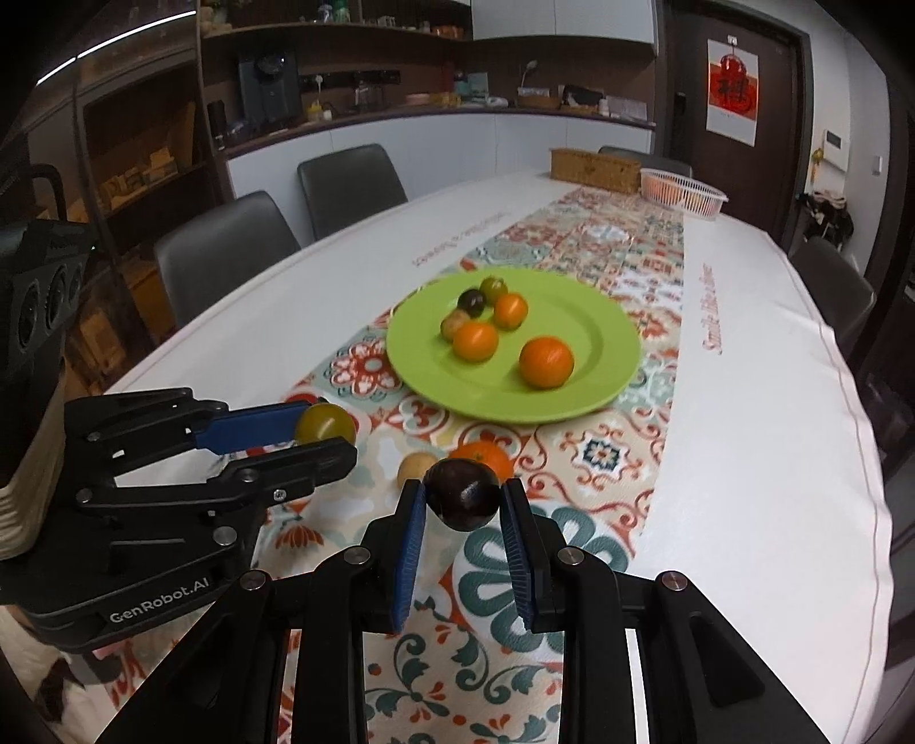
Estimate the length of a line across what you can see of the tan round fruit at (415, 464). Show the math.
Physical size ≈ 2.6 cm
Endpoints: (397, 485), (427, 452)
Apparent size = √((427 − 397)² + (485 − 452)²) = 45 px
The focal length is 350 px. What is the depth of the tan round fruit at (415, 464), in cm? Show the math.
Distance from the camera = focal length × physical size / apparent size = 350 × 2.6 / 45 = 20.2 cm
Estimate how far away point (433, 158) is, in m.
1.347
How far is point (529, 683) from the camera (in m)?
0.128
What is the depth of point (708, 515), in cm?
18.0
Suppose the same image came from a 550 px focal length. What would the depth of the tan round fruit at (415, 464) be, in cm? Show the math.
Distance from the camera = focal length × physical size / apparent size = 550 × 2.6 / 45 = 31.8 cm
